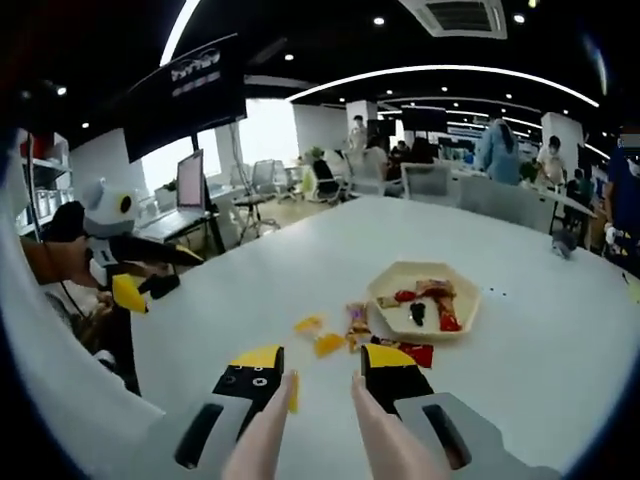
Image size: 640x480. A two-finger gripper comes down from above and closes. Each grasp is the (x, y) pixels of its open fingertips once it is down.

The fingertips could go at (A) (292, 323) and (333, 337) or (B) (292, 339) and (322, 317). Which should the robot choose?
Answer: B

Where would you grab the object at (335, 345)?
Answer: [[305, 345], [332, 327]]

